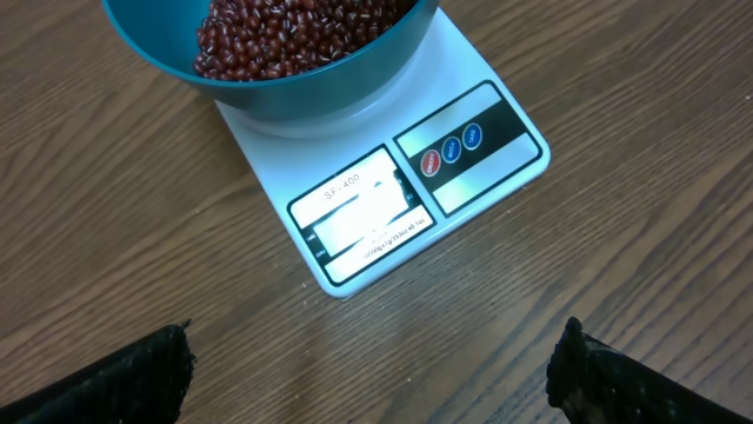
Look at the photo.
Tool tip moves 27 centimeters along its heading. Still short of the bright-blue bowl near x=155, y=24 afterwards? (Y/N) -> N.
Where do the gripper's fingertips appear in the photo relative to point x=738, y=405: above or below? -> In the photo, the gripper's fingertips are above point x=738, y=405.
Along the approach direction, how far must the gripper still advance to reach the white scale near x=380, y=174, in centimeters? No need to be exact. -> Approx. 13 centimeters.
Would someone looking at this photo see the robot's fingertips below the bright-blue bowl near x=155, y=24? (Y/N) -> Y.
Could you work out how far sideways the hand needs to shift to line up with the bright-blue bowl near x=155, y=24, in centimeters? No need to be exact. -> Roughly 11 centimeters left for the bright-blue bowl near x=155, y=24.
